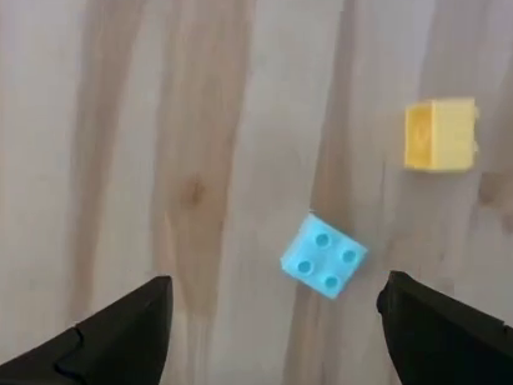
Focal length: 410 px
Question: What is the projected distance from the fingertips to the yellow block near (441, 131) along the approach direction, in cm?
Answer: 9.2 cm.

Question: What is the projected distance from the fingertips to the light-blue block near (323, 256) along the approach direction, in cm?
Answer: 9.1 cm.

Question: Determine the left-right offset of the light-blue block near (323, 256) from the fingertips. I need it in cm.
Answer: 3.3 cm to the right.

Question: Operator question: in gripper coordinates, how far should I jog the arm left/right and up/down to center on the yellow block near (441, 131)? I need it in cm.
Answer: 8.3 cm to the right; 3.0 cm up.

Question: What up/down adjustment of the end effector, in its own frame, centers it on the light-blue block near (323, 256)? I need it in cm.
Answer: 3.3 cm down.

